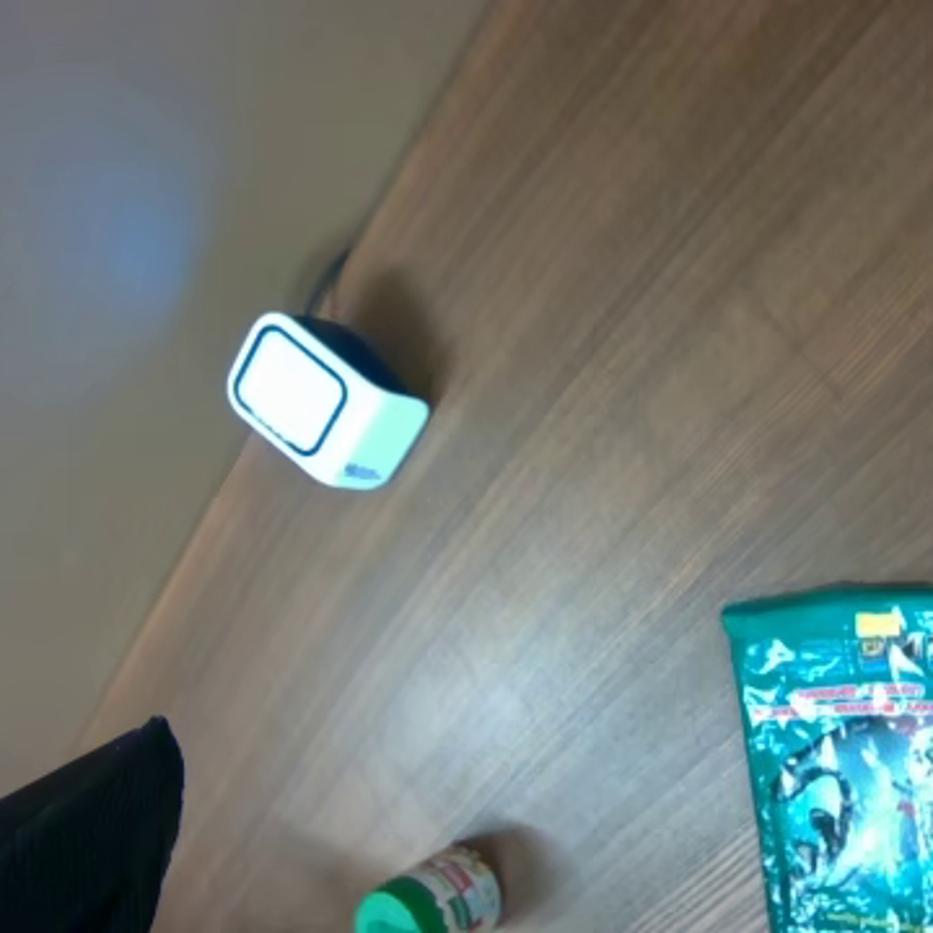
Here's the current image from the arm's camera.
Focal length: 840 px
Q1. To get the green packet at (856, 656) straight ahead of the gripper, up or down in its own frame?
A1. down

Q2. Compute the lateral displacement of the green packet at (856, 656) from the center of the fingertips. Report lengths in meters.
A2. 0.145 to the right

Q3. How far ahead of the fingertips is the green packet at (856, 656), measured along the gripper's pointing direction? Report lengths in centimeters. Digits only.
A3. 30.0

